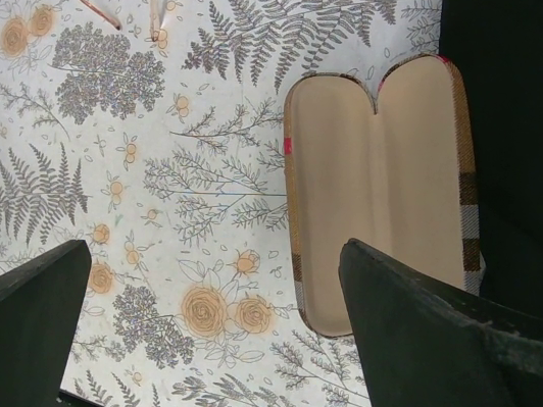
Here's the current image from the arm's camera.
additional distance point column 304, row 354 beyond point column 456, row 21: 49 mm.
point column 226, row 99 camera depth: 328 mm.
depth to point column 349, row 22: 296 mm.
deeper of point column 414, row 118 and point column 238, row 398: Point column 238, row 398.
